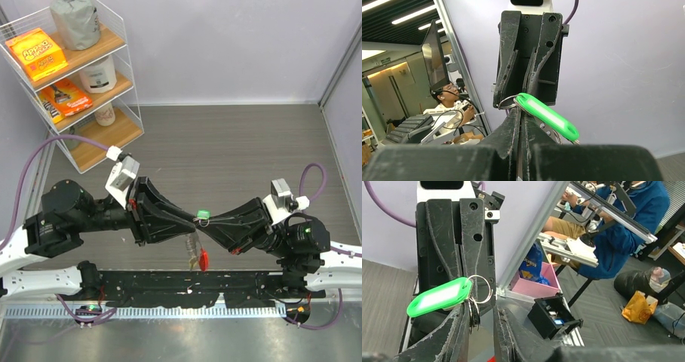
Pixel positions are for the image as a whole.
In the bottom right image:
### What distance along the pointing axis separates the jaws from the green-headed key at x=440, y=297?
0.4 in

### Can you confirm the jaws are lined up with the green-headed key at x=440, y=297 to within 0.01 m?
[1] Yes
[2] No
2

